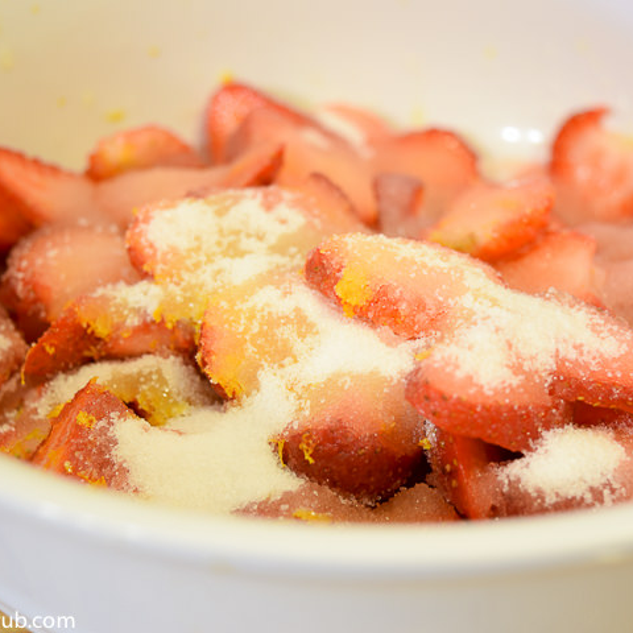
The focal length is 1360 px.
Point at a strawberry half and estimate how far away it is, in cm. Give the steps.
Pixel: (140, 152)
Opposite edges: (89, 157), (197, 152)
Size in the image = √((197 - 89)² + (157 - 152)²) = 108 px
Actual size ≈ 2.5 cm
Distance = focal length × actual size / size in the image = 1360 × 2.5 / 108 = 31.5 cm
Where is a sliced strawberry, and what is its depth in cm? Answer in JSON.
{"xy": [603, 466], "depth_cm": 21.5}
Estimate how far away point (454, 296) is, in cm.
22.9
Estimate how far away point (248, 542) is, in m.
0.173
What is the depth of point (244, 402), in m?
0.235
